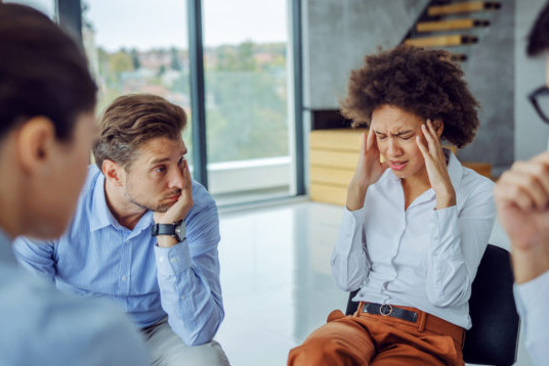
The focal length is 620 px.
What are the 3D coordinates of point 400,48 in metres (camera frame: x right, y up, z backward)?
(0.47, 0.50, -2.27)

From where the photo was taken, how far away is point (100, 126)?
6.48 feet

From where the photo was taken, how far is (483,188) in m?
1.95

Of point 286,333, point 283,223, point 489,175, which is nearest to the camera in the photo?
point 286,333

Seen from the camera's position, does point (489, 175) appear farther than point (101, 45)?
Yes

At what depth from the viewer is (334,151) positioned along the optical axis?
24.1ft

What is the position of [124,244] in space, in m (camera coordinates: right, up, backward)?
(-0.46, -0.19, -1.96)

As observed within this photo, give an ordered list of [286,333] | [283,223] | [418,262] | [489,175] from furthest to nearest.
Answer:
[489,175], [283,223], [286,333], [418,262]

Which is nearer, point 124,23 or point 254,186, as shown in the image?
point 124,23

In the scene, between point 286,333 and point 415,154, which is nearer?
point 415,154

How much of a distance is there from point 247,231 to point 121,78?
2.15m

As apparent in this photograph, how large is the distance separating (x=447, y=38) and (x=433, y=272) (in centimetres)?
706

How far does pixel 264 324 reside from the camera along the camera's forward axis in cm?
369

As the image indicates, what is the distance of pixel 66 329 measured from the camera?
2.36 feet

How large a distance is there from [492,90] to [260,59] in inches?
152

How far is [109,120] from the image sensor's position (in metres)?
1.95

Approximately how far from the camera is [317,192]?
7648 millimetres

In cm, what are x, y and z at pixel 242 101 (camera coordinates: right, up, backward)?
(-39, 99, -760)

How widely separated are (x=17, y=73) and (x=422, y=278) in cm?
145

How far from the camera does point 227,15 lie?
287 inches

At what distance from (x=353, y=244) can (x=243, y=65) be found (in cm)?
578

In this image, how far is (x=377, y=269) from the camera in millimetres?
2012

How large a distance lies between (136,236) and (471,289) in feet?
3.38
